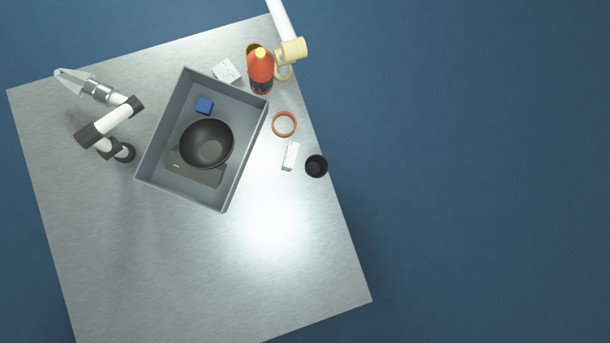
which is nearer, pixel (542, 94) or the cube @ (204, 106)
the cube @ (204, 106)

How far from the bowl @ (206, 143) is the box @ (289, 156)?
0.31 metres

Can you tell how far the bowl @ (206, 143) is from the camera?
1.30 metres

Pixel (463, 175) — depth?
2.43 metres

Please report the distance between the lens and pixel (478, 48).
2.50 metres

